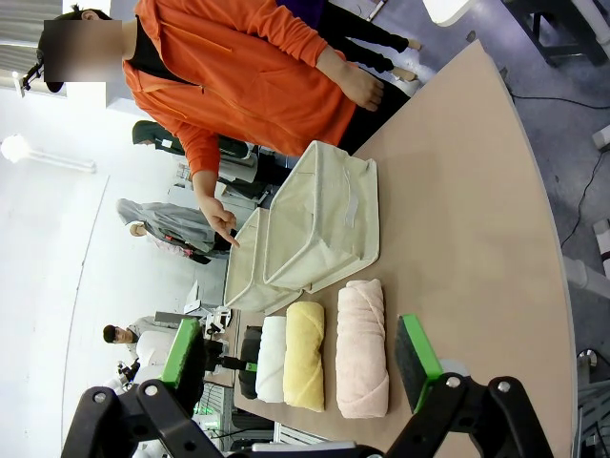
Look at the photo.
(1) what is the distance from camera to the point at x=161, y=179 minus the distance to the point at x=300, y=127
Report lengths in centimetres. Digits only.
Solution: 433.1
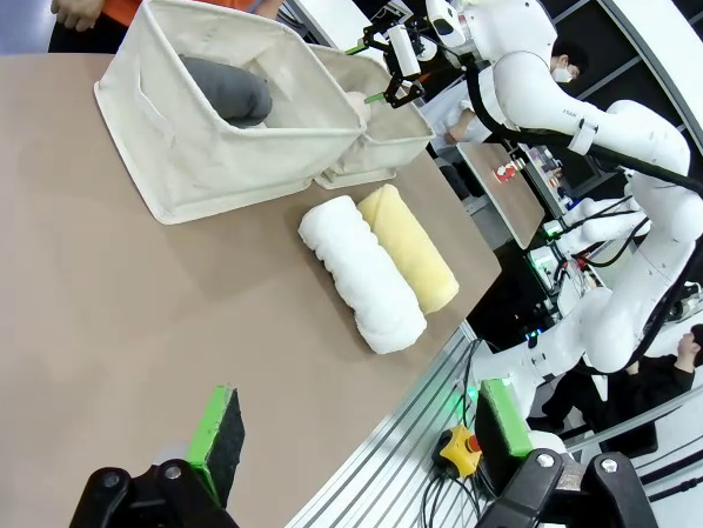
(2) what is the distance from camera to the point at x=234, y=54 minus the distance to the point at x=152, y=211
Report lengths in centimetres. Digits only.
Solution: 14.0
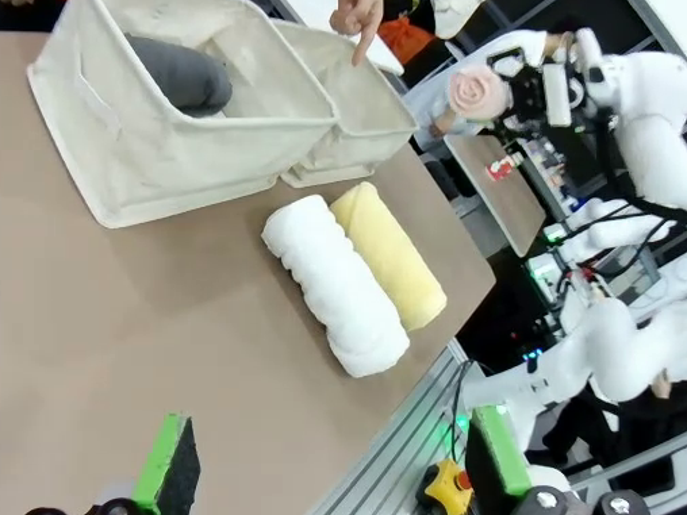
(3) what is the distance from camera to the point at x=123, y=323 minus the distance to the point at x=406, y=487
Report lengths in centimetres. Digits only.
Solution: -36.3
